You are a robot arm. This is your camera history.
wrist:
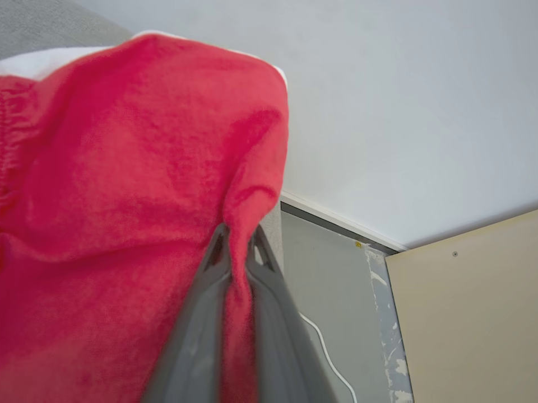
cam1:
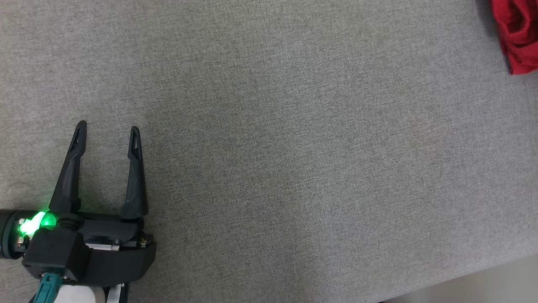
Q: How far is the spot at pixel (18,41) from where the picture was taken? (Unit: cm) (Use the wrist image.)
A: 17.3
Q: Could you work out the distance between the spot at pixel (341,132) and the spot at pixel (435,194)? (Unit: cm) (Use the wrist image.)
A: 33.1
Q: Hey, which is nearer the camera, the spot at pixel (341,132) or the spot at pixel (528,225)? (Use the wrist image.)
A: spot at pixel (341,132)
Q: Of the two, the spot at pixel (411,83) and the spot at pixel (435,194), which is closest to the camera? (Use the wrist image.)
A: spot at pixel (411,83)
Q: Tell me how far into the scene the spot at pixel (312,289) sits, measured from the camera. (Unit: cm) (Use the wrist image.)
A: 71.4
